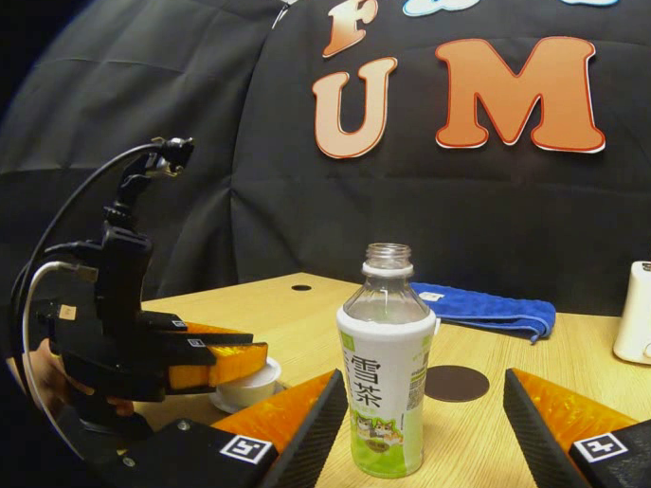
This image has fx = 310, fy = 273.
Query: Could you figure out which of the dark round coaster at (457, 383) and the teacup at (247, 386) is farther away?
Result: The dark round coaster
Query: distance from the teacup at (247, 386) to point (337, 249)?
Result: About 57.2 centimeters
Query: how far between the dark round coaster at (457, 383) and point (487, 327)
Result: About 17.2 centimeters
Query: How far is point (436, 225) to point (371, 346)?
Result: About 50.1 centimeters
